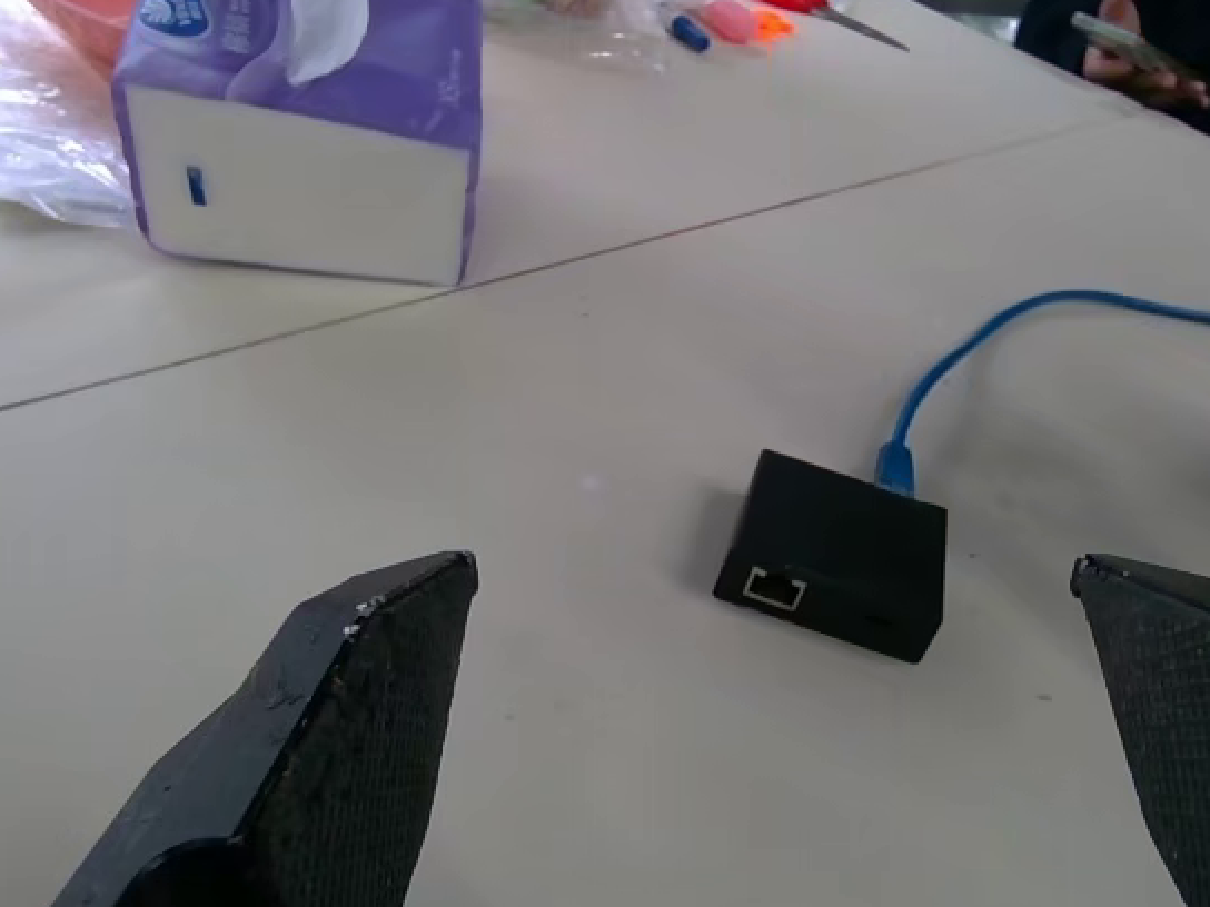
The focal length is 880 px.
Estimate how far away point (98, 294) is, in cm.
25.0
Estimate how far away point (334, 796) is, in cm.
6.5
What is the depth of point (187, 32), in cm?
23.0
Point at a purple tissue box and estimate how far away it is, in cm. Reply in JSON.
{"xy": [308, 114], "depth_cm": 23.6}
